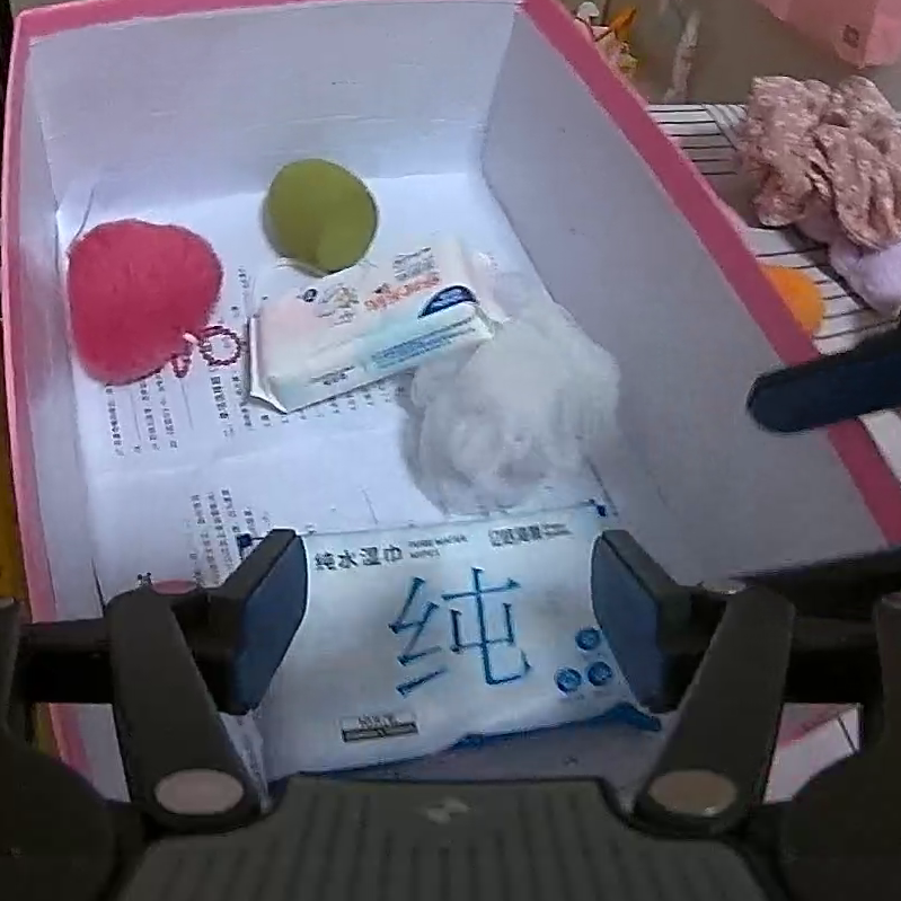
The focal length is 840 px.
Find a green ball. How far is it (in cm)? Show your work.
Location: (318, 214)
Endpoints: (267, 190), (371, 245)
Apparent size = √((371 - 267)² + (245 - 190)²) = 118 px
Physical size ≈ 4.8 cm
Distance from the camera = focal length · physical size / apparent size = 840 · 4.8 / 118 = 34.2 cm
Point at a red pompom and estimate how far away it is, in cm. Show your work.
Location: (142, 299)
Endpoints: (144, 221), (144, 379)
Apparent size = 379 - 221 = 158 px
Physical size ≈ 5.7 cm
Distance from the camera = focal length · physical size / apparent size = 840 · 5.7 / 158 = 30.3 cm
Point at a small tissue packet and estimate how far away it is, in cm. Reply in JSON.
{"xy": [374, 323], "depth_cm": 27.9}
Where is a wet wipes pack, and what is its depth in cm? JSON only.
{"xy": [431, 647], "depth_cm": 24.2}
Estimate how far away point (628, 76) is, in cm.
130.8
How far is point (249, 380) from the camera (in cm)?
30.6
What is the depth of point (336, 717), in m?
0.23
